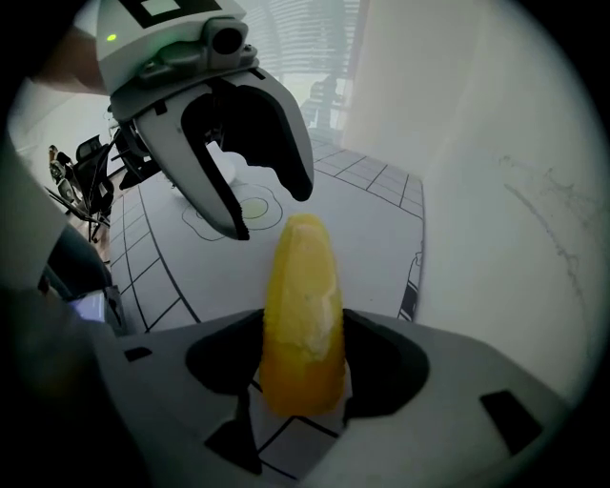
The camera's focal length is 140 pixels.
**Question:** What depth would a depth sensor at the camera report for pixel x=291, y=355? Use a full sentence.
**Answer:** Pixel x=291, y=355 has a depth from the camera of 2.4 in.

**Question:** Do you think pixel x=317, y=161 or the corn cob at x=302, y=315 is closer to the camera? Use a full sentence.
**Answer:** From the camera's viewpoint, the closer of pixel x=317, y=161 and the corn cob at x=302, y=315 is the corn cob at x=302, y=315.

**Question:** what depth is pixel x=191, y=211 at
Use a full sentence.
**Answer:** Relative to the camera, pixel x=191, y=211 sits at a depth of 7.1 in.

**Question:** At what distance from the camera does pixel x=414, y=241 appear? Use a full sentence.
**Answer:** The distance between the lens and pixel x=414, y=241 is 6.6 in.

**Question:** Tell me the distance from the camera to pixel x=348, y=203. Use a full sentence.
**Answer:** Pixel x=348, y=203 is at a depth of 8.3 in.

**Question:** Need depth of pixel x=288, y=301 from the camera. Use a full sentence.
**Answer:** The range from the camera to pixel x=288, y=301 is 3.0 in.

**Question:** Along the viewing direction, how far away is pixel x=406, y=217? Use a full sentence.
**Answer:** From the look of it, pixel x=406, y=217 is 7.9 in from the camera.

